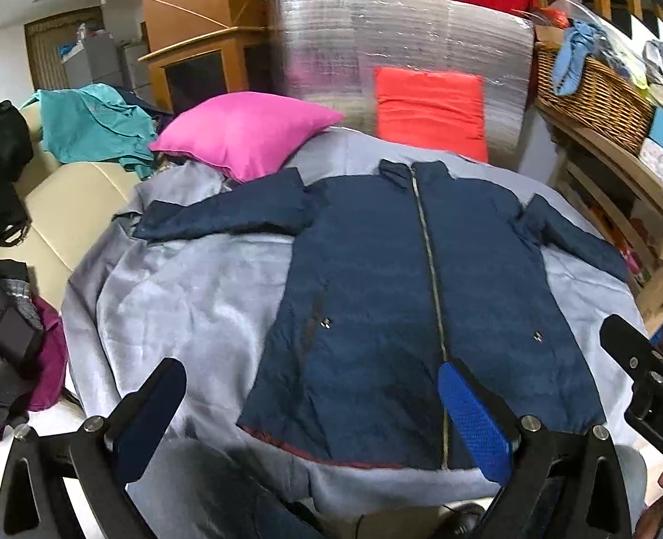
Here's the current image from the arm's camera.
true distance the surface at (370,383) to the red cushion located at (431,107) ... 94.2 cm
depth at the pink cushion ... 60.6 cm
pixel of the grey cloth ... (186,302)
